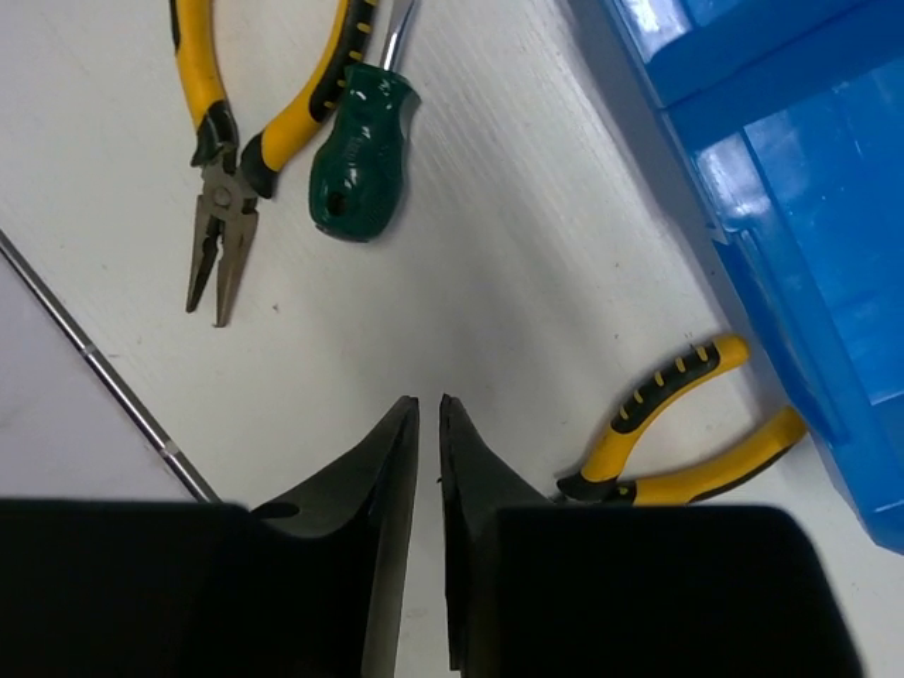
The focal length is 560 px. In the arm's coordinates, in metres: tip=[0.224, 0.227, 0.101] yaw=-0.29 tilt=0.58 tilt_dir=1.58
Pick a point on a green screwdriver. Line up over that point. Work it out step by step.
Green screwdriver: pixel (356, 187)
Going straight down, the gripper lands at: (479, 318)
Gap right in the picture ≈ -0.039 m
Gap up in the picture ≈ 0.055 m
Picture right, in the arm's axes = (cos(yaw), sin(yaw)) = (cos(-0.29), sin(-0.29)) = (0.958, -0.286)
Picture up, in the arm's axes = (-sin(yaw), cos(yaw)) = (0.286, 0.958)
Move = gap right × picture right + gap up × picture up = -0.039 × (0.958, -0.286) + 0.055 × (0.286, 0.958) = (-0.022, 0.064) m
New position = tip + move = (0.224, 0.227) + (-0.022, 0.064) = (0.202, 0.291) m
Length of the move = √((-0.022)² + 0.064²) = 0.068 m
Lined up before moving (within 0.02 m)? 0.068 ≥ 0.02, so no
